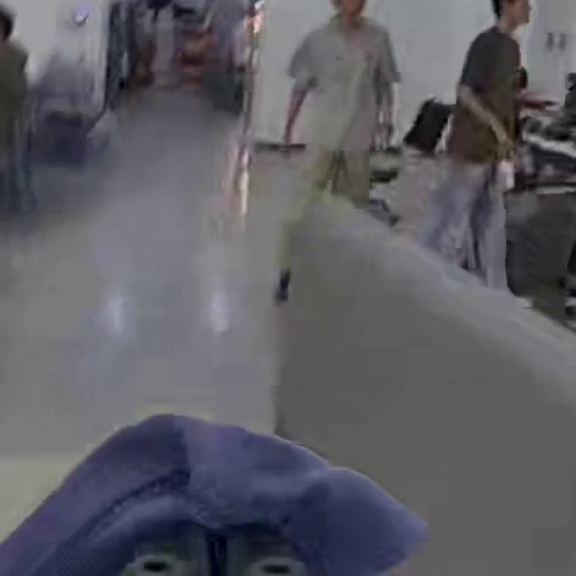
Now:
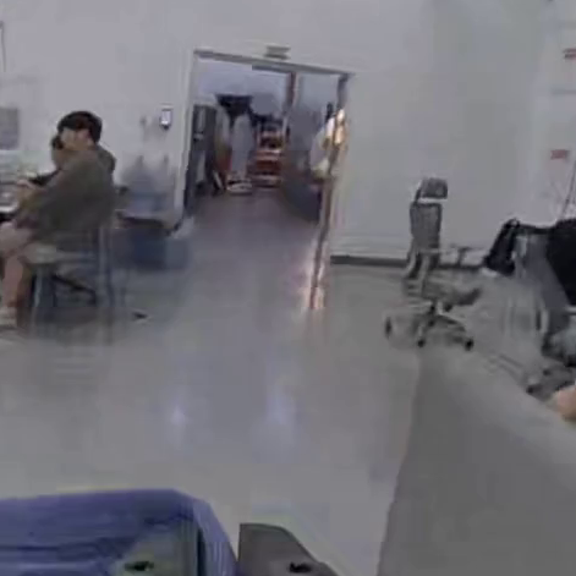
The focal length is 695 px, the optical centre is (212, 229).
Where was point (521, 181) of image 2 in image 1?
[443, 63]
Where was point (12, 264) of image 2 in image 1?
out of view
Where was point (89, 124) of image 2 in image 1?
[0, 19]
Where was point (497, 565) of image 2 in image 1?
[372, 405]
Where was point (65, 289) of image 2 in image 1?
out of view
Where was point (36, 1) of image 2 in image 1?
out of view
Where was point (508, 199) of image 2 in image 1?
[429, 82]
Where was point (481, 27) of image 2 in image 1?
out of view
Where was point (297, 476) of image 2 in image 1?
[218, 352]
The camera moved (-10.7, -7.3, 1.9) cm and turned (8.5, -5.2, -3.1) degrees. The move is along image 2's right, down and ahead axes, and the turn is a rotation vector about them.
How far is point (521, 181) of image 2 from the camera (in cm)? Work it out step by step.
Match in image 1: (443, 63)
Lens distortion: too large to triangulate
Estimated depth ≈ 769.4 cm
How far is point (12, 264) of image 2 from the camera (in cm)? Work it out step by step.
Match in image 1: out of view, so can't triangulate
Estimated depth ≈ 393.7 cm
